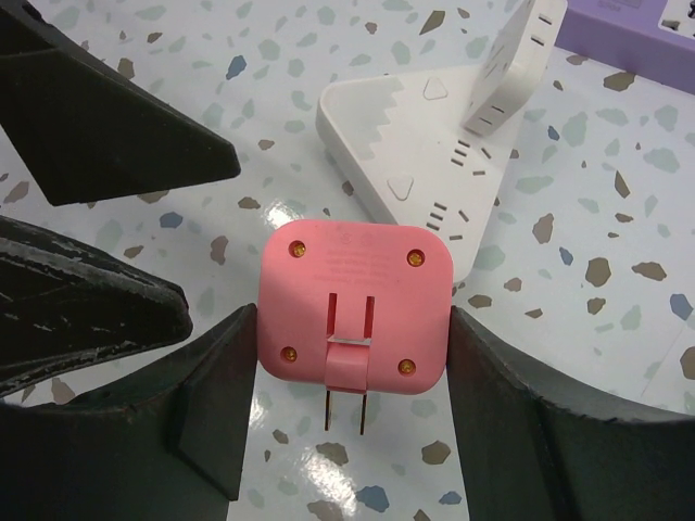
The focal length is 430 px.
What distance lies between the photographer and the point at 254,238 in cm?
27.6

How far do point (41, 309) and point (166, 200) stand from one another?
0.734 feet

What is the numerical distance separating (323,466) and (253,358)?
0.440 ft

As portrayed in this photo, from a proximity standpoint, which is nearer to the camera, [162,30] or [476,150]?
[476,150]

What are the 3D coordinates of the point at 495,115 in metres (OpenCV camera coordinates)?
(0.071, -0.077, 0.215)

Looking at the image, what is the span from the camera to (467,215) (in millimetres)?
237

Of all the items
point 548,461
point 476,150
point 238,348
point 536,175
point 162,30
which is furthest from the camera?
point 162,30

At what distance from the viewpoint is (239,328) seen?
0.12 meters

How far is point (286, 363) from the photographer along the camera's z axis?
0.14 metres

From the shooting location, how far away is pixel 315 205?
0.914 feet

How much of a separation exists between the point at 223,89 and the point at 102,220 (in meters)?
0.12

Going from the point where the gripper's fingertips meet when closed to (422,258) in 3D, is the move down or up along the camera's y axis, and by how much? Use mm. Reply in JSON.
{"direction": "up", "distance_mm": 21}

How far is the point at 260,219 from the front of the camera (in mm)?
279

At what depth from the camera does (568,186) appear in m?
0.27

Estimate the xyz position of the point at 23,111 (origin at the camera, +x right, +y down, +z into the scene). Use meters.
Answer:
(-0.112, -0.052, 0.142)

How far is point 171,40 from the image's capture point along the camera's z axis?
32.1 centimetres

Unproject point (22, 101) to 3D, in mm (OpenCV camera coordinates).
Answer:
(-111, -55, 140)

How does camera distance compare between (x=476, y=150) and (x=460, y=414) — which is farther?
(x=476, y=150)

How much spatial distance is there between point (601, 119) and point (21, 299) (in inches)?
12.63

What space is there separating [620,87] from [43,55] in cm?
32.3

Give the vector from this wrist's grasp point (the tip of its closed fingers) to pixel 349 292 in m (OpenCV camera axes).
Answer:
(-0.001, -0.010, -0.009)

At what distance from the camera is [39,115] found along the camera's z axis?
0.470 ft

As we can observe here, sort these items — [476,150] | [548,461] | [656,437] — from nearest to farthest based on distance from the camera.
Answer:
[656,437] < [548,461] < [476,150]

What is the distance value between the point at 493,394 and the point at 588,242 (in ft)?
0.68

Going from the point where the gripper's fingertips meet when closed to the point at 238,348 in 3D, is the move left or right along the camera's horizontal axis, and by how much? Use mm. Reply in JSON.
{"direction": "left", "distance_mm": 31}

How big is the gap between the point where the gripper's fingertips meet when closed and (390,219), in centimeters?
10.1
